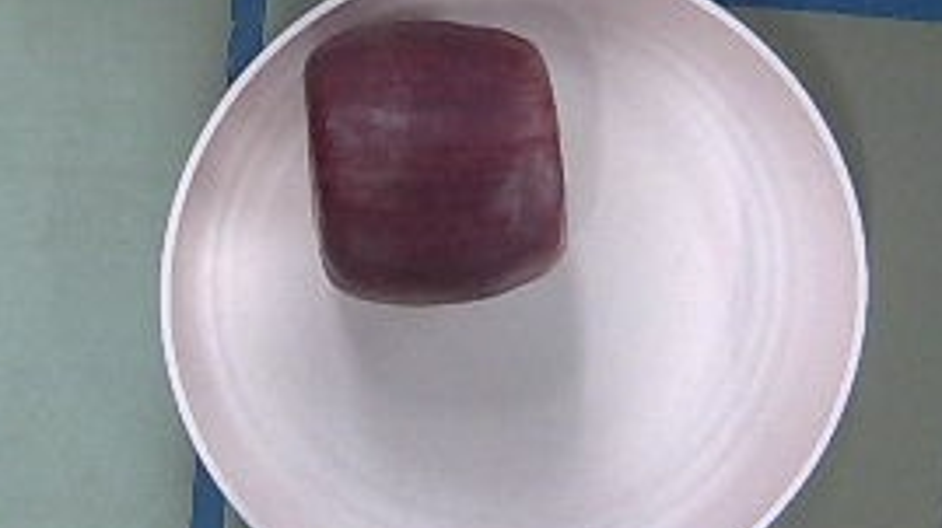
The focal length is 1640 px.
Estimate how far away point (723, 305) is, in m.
0.474
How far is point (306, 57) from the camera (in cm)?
44.5
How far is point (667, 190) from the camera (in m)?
0.470
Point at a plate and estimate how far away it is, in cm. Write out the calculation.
Location: (541, 459)
Opposite edges: (162, 290), (866, 290)
Apparent span = 866 - 162 = 704 px
Real span ~ 19.4 cm
Distance = focal length * real span / apparent span = 1640 * 19.4 / 704 = 45.2 cm
